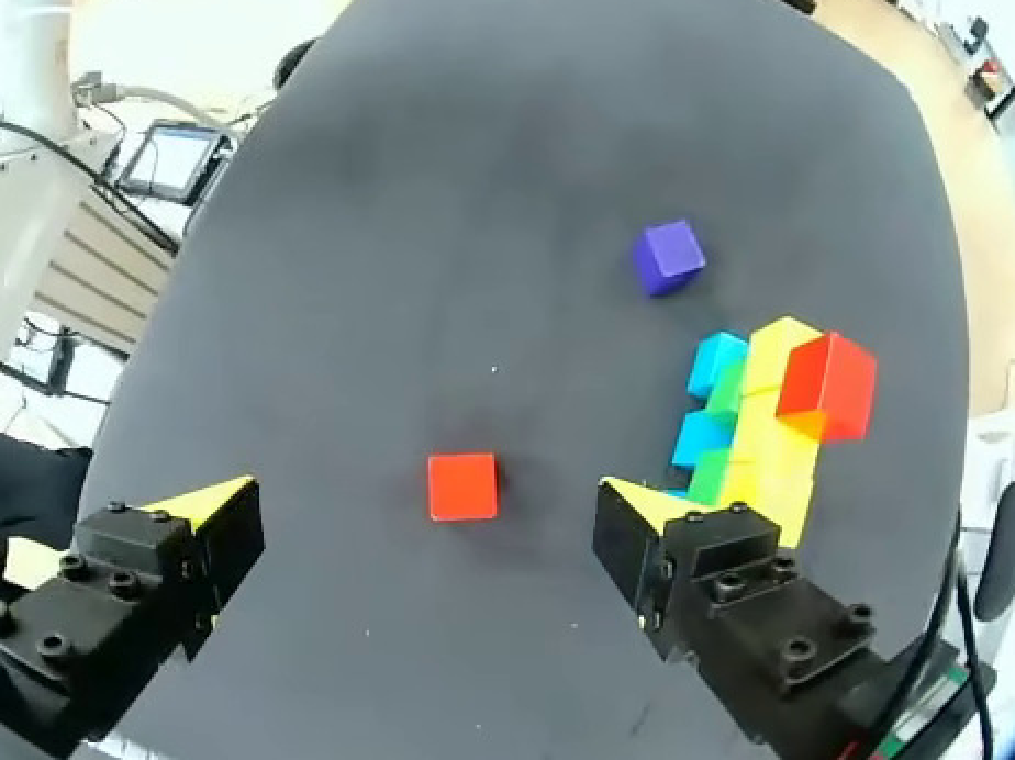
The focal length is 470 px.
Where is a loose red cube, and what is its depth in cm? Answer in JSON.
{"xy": [464, 486], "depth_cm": 20.0}
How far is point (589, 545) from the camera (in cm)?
21.5
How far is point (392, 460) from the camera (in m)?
0.235
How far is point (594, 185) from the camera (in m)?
0.276
